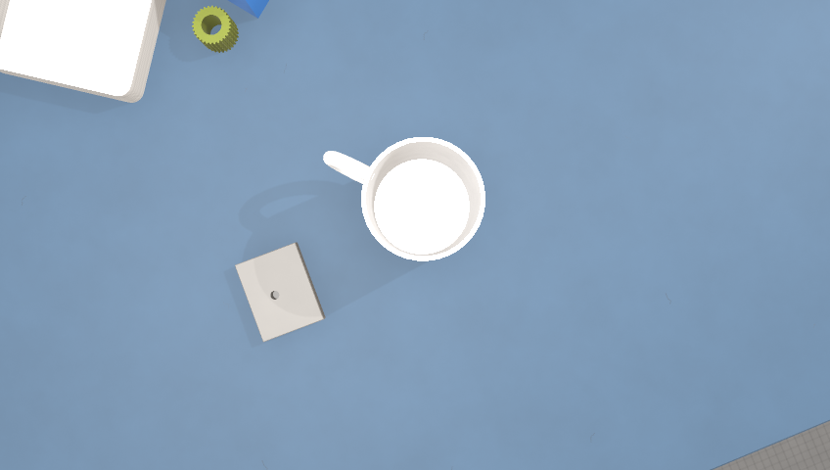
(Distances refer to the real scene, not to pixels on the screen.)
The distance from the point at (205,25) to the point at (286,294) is 0.213 metres.
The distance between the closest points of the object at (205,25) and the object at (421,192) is 0.122 metres.
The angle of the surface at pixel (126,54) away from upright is 90°.
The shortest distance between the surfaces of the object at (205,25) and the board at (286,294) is 0.159 metres.
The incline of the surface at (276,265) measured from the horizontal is 0°.
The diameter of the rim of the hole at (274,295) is 0.007 metres.
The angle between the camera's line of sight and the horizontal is 89°.
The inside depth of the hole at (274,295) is 0.009 metres.
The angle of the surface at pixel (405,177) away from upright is 90°.
